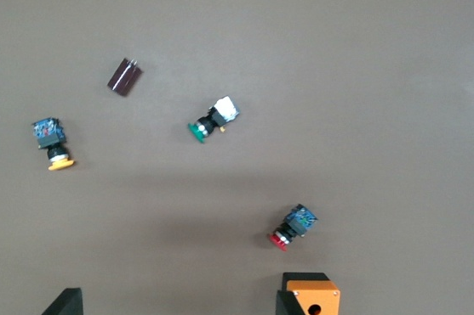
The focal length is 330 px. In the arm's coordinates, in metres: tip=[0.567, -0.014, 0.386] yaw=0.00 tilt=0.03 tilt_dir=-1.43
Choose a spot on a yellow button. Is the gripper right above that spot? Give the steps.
Yellow button: at (53, 143)
Going straight down, the gripper lands at: (194, 179)
Error right in the picture ≈ -0.218 m
Error up in the picture ≈ 0.065 m
Picture right, in the arm's axes = (cos(yaw), sin(yaw)) = (cos(0.00), sin(0.00)) = (1.000, 0.000)
Picture up, in the arm's axes = (-sin(yaw), cos(yaw)) = (0.000, 1.000)
Move = error right × picture right + error up × picture up = -0.218 × (1.000, 0.000) + 0.065 × (0.000, 1.000) = (-0.218, 0.065) m
New position = tip + move = (0.567, -0.014) + (-0.218, 0.065) = (0.349, 0.051) m
Distance to move = √((-0.218)² + 0.065²) = 0.227 m
Lined up (within 0.02 m)? 0.227 ≥ 0.02, so no
